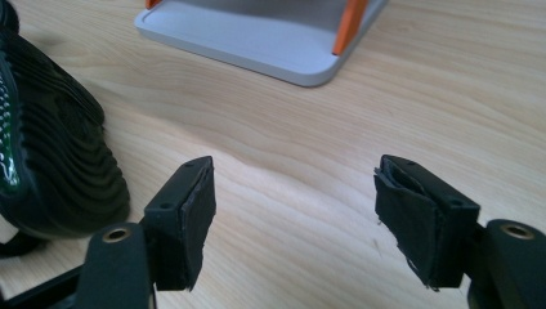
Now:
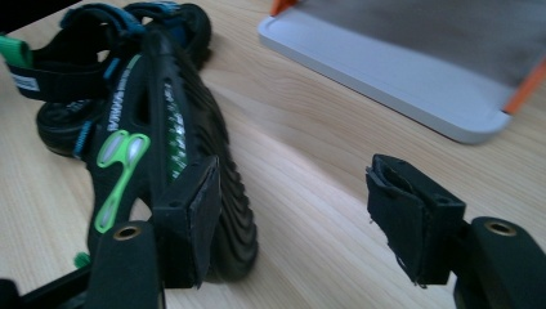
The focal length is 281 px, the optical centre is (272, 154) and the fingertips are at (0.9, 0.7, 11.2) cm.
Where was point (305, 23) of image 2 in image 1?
[178, 11]
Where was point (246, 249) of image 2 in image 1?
[100, 204]
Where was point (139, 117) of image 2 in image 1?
out of view
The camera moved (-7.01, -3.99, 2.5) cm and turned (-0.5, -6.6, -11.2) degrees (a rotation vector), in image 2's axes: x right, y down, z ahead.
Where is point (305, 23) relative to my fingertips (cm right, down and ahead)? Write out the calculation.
Match in image 1: (178, 11)
Lens distortion: small
With the camera's turn undone = (178, 11) rotated by (0.5, 6.6, 11.2) degrees = (241, -1)
Shift in x = 241 − 305 = -64 px
Pixels from centre = 241 − 272 = -31 px
Depth = (focal length × move right − pixels from centre × move ahead) ÷ shift = (281 × (-7.01) − (-31) × 2.5) ÷ (-64) = (-1969.81 − (-77.5)) ÷ (-64) = -1892.31 ÷ (-64) = 29.6 cm
Right of the camera = (x − centre x) × depth ÷ focal length = (305 − 272) × 29.6 ÷ 281 = 3.5 cm
Down from the camera = (y − centre y) × depth ÷ focal length = (23 − 154) × 29.6 ÷ 281 = -13.8 cm
From the fingertips = (right, down, depth) − fingertips = (3.5, -13.8, 29.6) − (0.9, 0.7, 11.2) = (2.6, -14.5, 18.4) cm
Between the fingers? no
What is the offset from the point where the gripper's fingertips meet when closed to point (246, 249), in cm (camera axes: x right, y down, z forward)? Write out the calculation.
Match in image 1: (100, 204)
Lens distortion: small
With the camera's turn undone = (100, 204) rotated by (0.5, 6.6, 11.2) degrees = (136, 169)
Shift in x = 136 − 246 = -110 px
Pixels from centre = 136 − 272 = -136 px
Depth = (focal length × move right − pixels from centre × move ahead) ÷ shift = (281 × (-7.01) − (-136) × 2.5) ÷ (-110) = (-1969.81 − (-340)) ÷ (-110) = -1629.81 ÷ (-110) = 14.8 cm
Right of the camera = (x − centre x) × depth ÷ focal length = (246 − 272) × 14.8 ÷ 281 = -1.4 cm
Down from the camera = (y − centre y) × depth ÷ focal length = (249 − 154) × 14.8 ÷ 281 = 5.0 cm
From the fingertips = (right, down, depth) − fingertips = (-1.4, 5.0, 14.8) − (0.9, 0.7, 11.2) = (-2.3, 4.3, 3.6) cm
Between the fingers? no
